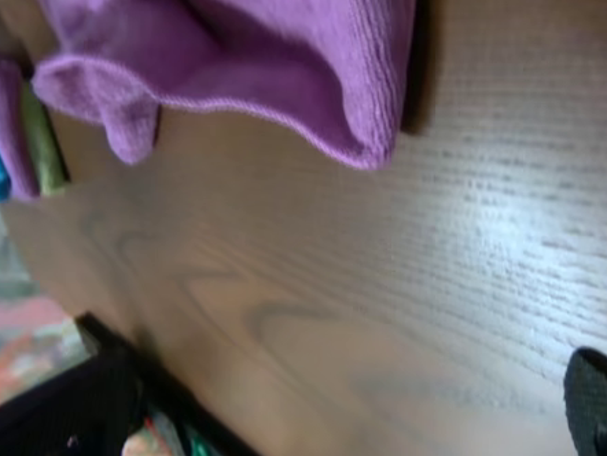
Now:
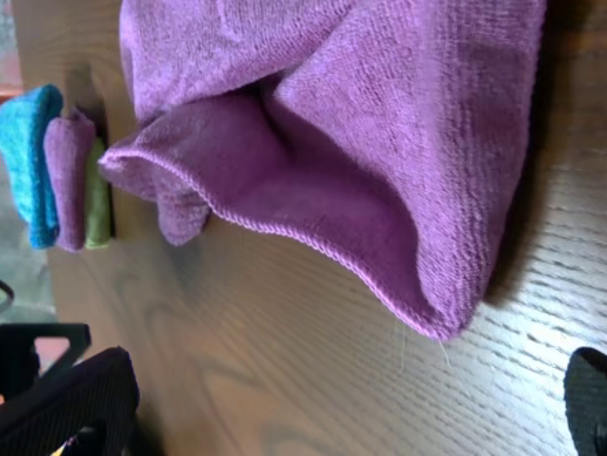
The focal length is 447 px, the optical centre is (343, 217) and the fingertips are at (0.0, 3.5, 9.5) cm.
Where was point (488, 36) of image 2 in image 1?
out of view
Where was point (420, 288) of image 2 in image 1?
[348, 127]
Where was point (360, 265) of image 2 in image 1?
[294, 119]
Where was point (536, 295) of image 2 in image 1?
[446, 116]
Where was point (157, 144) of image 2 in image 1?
[87, 46]
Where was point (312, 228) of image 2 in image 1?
[248, 98]
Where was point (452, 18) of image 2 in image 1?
out of view
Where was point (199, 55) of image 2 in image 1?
out of view
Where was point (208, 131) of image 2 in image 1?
[134, 26]
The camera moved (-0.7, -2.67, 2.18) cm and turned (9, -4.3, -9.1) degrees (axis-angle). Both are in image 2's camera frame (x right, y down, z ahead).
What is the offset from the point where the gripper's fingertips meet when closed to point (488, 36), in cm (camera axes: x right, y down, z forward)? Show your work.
Match in image 1: out of view, so can't triangulate
Estimated depth ≈ 10.3 cm
Right of the camera = (x - centre x) * depth / focal length = (488 - 343) * 10.3 / 447 = 3.3 cm
Down from the camera = (y - centre y) * depth / focal length = (36 - 217) * 10.3 / 447 = -4.2 cm
From the fingertips = (right, down, depth) - fingertips = (3.3, -4.2, 10.3) - (0.0, 3.5, 9.5) = (3.3, -7.7, 0.8) cm
Between the fingers? no
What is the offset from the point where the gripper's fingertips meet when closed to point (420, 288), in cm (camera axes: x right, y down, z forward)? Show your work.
Match in image 1: (348, 127)
Lens distortion: small
With the camera's turn undone = (348, 127) rotated by (-9, 4.3, 9.1) degrees = (390, 202)
Shift in y = 202 - 288 = -86 px
Pixels from centre = 202 - 217 = -15 px
Depth = (focal length * move down - pixels from centre * move ahead) / shift = (447 * (-2.67) - (-15) * 2.18) / (-86) = (-1193.49 - (-32.7)) / (-86) = -1160.79 / (-86) = 13.5 cm
Right of the camera = (x - centre x) * depth / focal length = (420 - 343) * 13.5 / 447 = 2.3 cm
Down from the camera = (y - centre y) * depth / focal length = (288 - 217) * 13.5 / 447 = 2.1 cm
From the fingertips = (right, down, depth) - fingertips = (2.3, 2.1, 13.5) - (0.0, 3.5, 9.5) = (2.3, -1.4, 4.0) cm
Between the fingers? no
